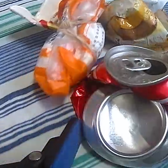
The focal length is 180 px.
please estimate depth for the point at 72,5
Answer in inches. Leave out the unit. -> 6.4
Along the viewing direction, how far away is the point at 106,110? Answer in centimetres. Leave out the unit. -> 11.8
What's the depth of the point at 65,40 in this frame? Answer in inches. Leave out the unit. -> 5.6
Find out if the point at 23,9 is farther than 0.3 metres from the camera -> no
